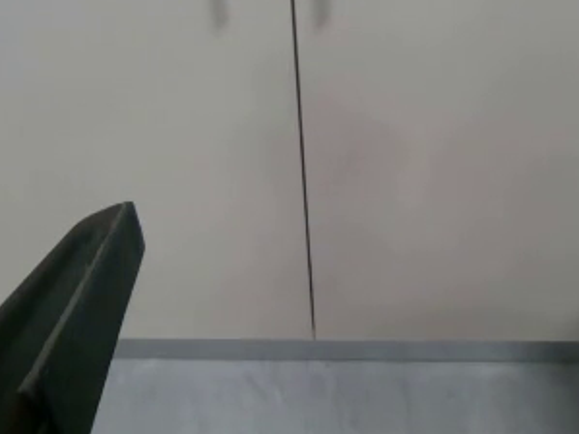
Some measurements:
camera-to-cabinet doors at pixel x=488, y=86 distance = 563 mm
range delta point x=138, y=322 minus point x=91, y=92 = 215 mm
point-to-point distance the cabinet doors at pixel x=488, y=86–point x=243, y=179 = 256 mm
point x=82, y=64 → point x=566, y=99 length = 437 mm
farther from lens, point x=169, y=279 or point x=82, y=64 = Point x=169, y=279
camera range to point x=566, y=99 = 566 mm
point x=243, y=179 depth (from camera) = 654 mm
